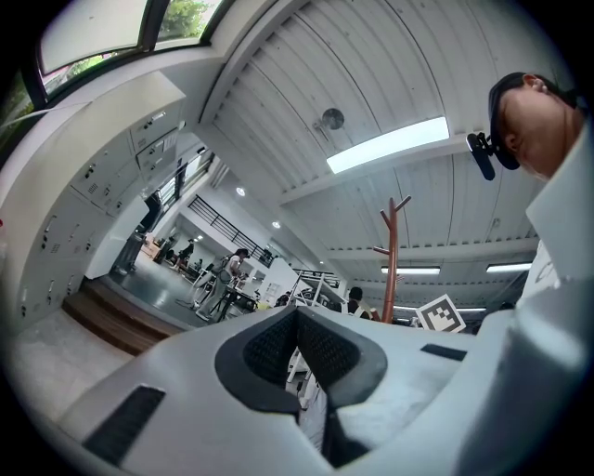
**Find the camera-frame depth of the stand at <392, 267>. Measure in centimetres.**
I'd estimate 44.3 centimetres.

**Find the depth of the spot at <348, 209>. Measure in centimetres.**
I'd estimate 231.8 centimetres.

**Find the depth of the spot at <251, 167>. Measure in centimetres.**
I'd estimate 227.0 centimetres.

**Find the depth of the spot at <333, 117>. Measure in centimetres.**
I'd estimate 96.8 centimetres.

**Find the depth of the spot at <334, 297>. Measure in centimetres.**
I'd estimate 299.4 centimetres.

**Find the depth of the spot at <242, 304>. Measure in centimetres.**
I'd estimate 345.7 centimetres.

